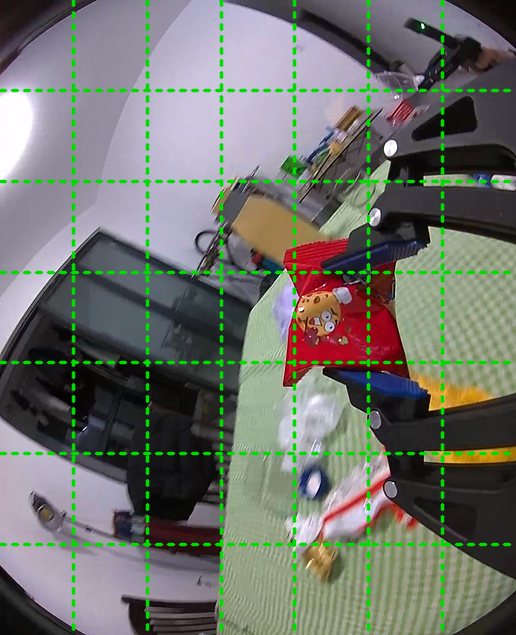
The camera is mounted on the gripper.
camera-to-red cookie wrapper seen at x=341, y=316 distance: 0.1 metres
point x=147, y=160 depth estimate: 2.0 metres
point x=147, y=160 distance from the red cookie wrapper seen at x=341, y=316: 3.0 metres
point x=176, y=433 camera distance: 0.9 metres
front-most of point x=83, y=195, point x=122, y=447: point x=83, y=195
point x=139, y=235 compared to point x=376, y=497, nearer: point x=376, y=497
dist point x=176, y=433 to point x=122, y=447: 2.6 metres
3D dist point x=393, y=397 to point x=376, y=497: 0.2 metres
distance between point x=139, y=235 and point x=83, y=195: 0.9 metres
